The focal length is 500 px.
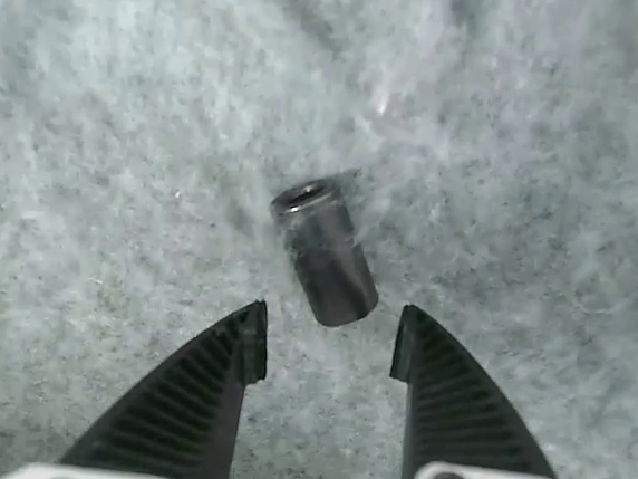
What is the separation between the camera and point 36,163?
12.9cm

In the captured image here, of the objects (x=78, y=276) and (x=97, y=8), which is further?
(x=78, y=276)

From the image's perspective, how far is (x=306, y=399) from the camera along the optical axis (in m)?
0.159

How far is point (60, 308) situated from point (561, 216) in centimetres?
14.2

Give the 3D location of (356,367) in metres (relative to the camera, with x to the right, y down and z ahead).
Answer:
(0.011, 0.039, 0.154)

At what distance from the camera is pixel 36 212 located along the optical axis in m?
0.134

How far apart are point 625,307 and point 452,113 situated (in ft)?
0.256

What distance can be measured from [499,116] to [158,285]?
10.2cm

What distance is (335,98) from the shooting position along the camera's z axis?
12.3cm

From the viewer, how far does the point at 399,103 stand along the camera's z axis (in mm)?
124

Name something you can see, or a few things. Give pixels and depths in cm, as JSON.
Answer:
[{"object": "loose sleeve", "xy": [324, 254], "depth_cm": 12.2}, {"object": "carpet", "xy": [114, 139], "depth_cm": 12.7}]

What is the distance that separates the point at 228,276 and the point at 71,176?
48mm

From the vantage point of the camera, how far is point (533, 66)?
0.121 metres

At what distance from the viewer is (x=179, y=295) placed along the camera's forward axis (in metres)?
0.144

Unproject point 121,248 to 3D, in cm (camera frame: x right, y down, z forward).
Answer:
(-5.4, 0.2, 13.8)

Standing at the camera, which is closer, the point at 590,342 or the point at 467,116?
the point at 467,116

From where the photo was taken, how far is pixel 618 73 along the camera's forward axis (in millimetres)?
122

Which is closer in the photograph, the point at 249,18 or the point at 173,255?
the point at 249,18
